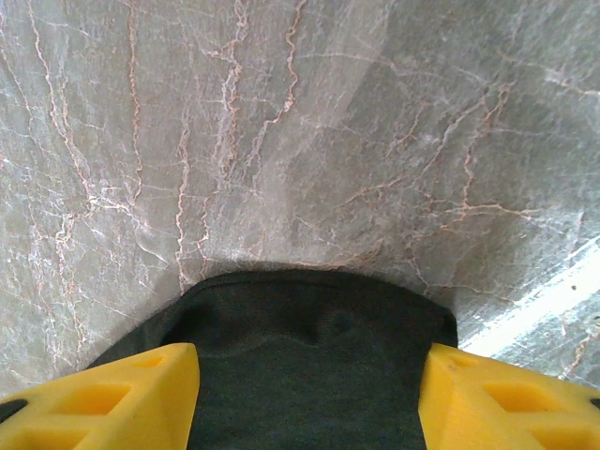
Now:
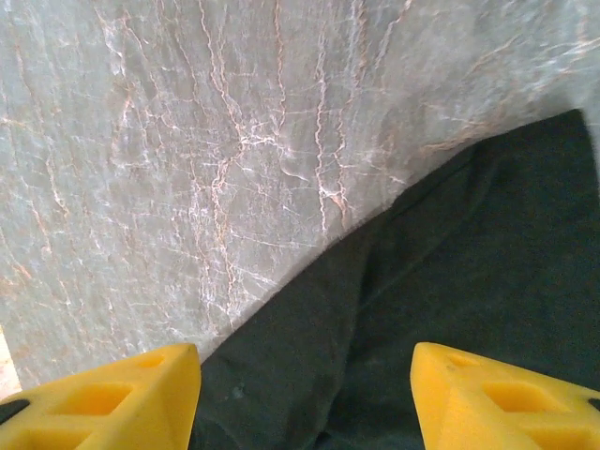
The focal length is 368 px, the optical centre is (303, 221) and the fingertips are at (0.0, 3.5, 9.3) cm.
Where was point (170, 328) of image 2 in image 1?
[10, 370]
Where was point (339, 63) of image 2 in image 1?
[206, 147]
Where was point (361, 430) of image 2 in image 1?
out of view
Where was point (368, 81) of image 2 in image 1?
[238, 177]
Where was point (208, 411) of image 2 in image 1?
out of view
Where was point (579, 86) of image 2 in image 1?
[458, 247]
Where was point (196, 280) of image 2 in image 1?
[40, 330]
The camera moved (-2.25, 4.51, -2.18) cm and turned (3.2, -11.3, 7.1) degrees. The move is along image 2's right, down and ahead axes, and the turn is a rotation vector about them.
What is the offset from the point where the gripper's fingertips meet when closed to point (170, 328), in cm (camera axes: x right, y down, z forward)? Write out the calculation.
Same point in image 1: (10, 370)
Lens distortion: small
Corrected for the turn = (10, 370) rotated by (-3.2, 11.3, -7.1) degrees = (127, 403)
Parallax in y = 403 - 328 = 75 px
Pixels from centre = 403 - 221 = 182 px
Depth = (focal length * move down - pixels from centre * move ahead) / parallax = (368 * 4.51 - 182 * (-2.18)) / 75 = (1659.68 - (-396.76)) / 75 = 2056.44 / 75 = 27.4 cm
Right of the camera ≈ -10.1 cm
Down from the camera ≈ 8.0 cm
Offset = (right, down, depth) - fingertips = (-10.1, 8.0, 27.4) - (0.0, 3.5, 9.3) = (-10.1, 4.5, 18.1) cm
If I closed now, would that point be between the fingertips? no
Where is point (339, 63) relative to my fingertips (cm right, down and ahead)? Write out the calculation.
Same point in image 1: (206, 147)
Lens distortion: small
Corrected for the turn = (206, 147) rotated by (-3.2, 11.3, -7.1) degrees = (274, 178)
Parallax in y = 178 - 63 = 115 px
Pixels from centre = 178 - 221 = -43 px
Depth = (focal length * move down - pixels from centre * move ahead) / parallax = (368 * 4.51 - (-43) * (-2.18)) / 115 = (1659.68 - 93.74) / 115 = 1565.94 / 115 = 13.6 cm
Right of the camera = (x - centre x) * depth / focal length = (339 - 303) * 13.6 / 368 = 1.3 cm
Down from the camera = (y - centre y) * depth / focal length = (63 - 221) * 13.6 / 368 = -5.8 cm
Offset = (right, down, depth) - fingertips = (1.3, -5.8, 13.6) - (0.0, 3.5, 9.3) = (1.3, -9.3, 4.3) cm
If I closed now, would that point be between the fingertips? no
